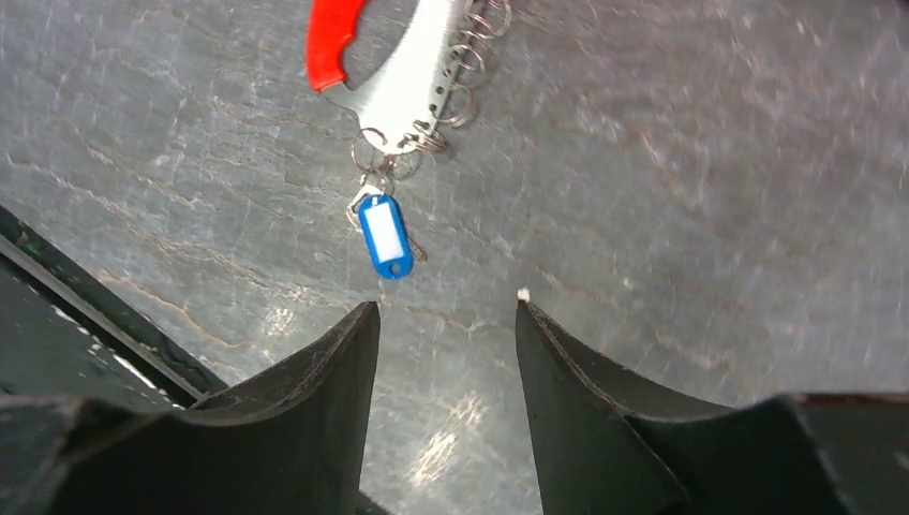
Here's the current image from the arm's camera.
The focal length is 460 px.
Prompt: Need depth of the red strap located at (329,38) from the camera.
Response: 25 cm.

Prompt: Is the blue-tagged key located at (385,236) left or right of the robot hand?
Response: Left.

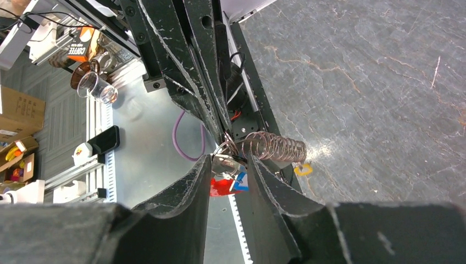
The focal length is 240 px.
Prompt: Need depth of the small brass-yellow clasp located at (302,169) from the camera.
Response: 49 cm.

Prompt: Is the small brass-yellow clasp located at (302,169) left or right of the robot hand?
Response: Right.

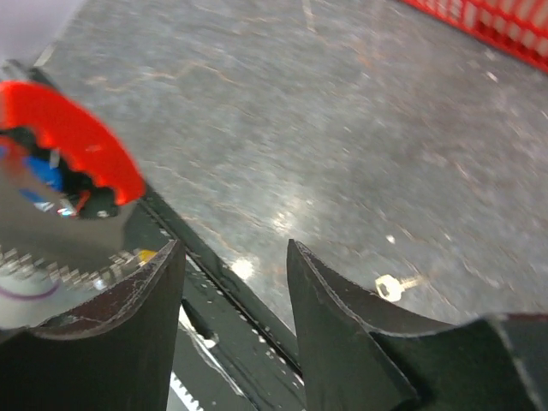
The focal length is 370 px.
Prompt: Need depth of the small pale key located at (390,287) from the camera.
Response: 39 cm.

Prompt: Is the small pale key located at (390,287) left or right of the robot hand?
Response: Right.

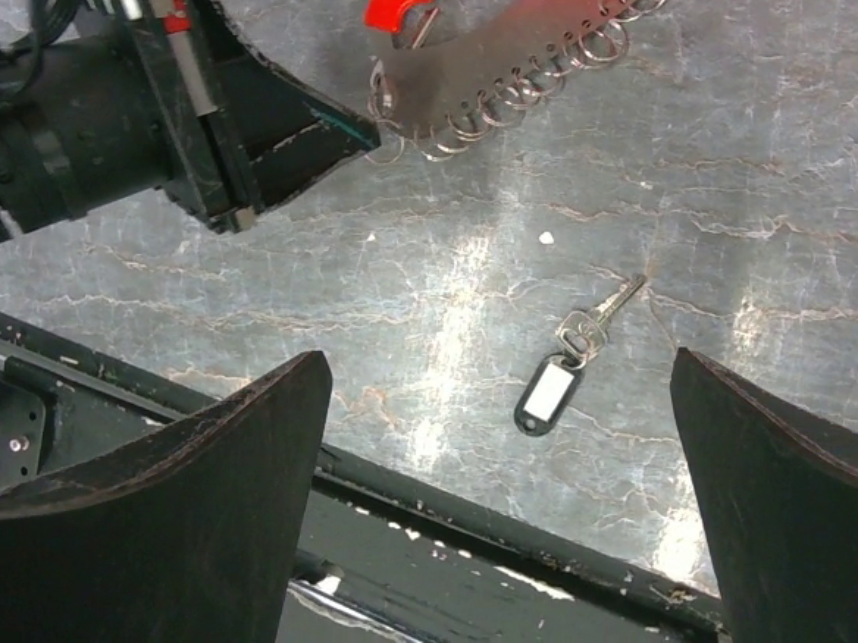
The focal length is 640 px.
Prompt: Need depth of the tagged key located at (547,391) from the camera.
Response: 33 cm.

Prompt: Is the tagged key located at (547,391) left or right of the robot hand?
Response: Right.

